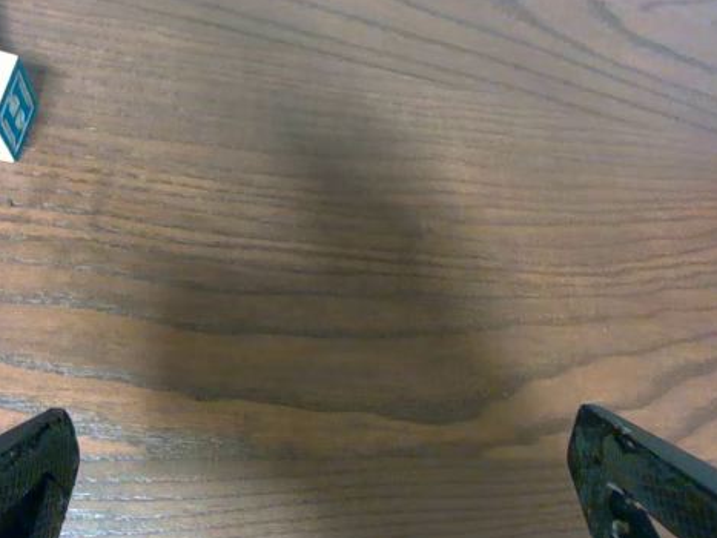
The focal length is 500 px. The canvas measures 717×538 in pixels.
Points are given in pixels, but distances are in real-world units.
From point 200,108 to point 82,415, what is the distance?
0.140 m

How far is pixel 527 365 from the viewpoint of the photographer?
242 mm

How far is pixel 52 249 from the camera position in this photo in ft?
0.600

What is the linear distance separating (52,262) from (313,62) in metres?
0.157

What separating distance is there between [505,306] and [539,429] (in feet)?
0.189

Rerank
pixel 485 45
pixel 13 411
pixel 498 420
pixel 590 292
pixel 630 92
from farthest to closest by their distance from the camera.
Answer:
pixel 630 92 > pixel 485 45 > pixel 590 292 > pixel 498 420 > pixel 13 411

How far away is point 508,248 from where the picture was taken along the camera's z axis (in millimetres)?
260

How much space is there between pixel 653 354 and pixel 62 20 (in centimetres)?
33.1

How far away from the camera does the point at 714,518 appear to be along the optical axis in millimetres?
67

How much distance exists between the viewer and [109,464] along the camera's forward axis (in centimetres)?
16.9

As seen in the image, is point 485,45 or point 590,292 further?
point 485,45

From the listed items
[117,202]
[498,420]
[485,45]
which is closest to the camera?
[117,202]

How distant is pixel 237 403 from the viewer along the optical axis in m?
0.191

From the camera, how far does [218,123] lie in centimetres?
22.4

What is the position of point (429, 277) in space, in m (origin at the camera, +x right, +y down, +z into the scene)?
(0.032, 0.004, 0.238)

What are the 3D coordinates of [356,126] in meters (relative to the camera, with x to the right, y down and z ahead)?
(-0.001, -0.071, 0.250)

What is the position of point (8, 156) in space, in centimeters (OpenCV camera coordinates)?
(-13.8, -4.4, 18.3)

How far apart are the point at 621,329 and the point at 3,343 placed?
0.281 metres

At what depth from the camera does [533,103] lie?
0.299 meters

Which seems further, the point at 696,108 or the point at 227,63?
the point at 696,108

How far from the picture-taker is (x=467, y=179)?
0.264 metres

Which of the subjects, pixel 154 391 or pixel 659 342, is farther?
pixel 659 342

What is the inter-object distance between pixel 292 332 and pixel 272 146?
0.088 m
